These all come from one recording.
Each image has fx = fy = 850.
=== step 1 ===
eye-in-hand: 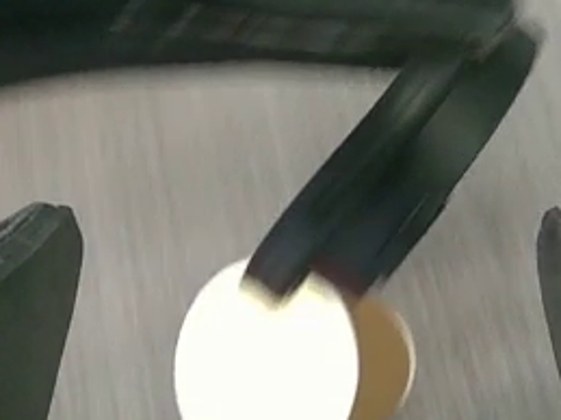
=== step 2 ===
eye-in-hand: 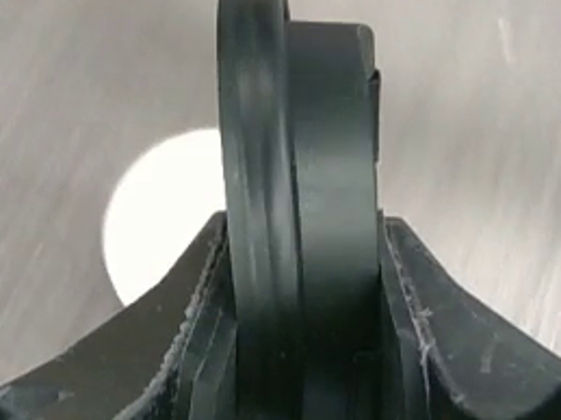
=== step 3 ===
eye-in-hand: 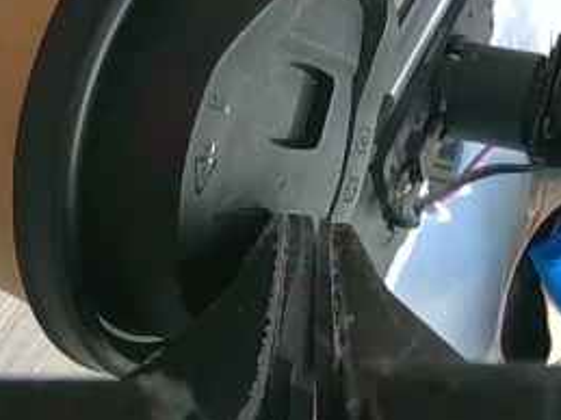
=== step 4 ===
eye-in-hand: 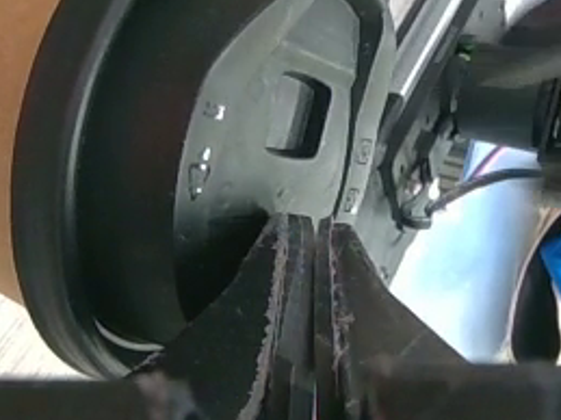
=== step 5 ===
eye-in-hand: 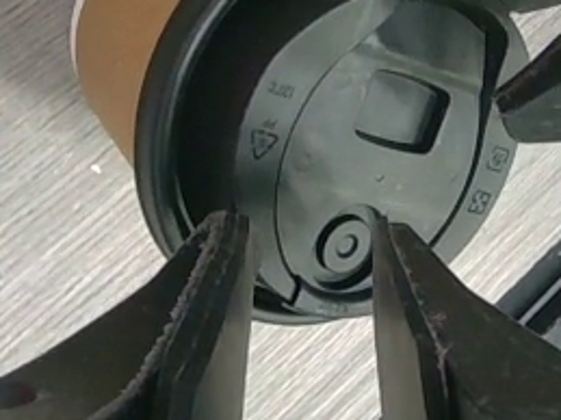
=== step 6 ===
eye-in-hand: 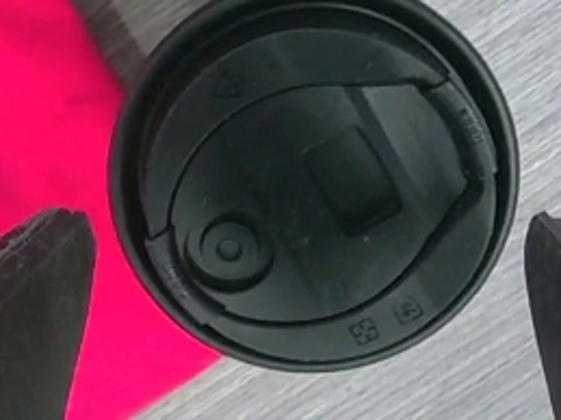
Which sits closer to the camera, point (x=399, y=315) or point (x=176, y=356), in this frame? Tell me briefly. Point (x=399, y=315), it seems.
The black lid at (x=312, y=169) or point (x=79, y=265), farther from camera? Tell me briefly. The black lid at (x=312, y=169) is the more distant one.
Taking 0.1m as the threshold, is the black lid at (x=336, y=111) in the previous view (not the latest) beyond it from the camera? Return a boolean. True
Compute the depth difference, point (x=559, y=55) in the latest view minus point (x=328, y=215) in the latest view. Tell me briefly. Roughly 0.10m farther from the camera.
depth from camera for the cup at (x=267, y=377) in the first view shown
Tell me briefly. Roughly 0.35m.
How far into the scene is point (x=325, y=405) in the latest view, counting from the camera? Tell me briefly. Depth: 0.30m.
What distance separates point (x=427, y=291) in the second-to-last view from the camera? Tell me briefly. Roughly 0.10m from the viewpoint.
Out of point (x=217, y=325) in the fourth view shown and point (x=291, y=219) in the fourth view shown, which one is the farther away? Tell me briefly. My answer is point (x=291, y=219) in the fourth view shown.
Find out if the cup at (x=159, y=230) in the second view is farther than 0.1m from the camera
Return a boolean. True
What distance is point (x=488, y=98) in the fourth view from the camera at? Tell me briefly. About 0.51m.
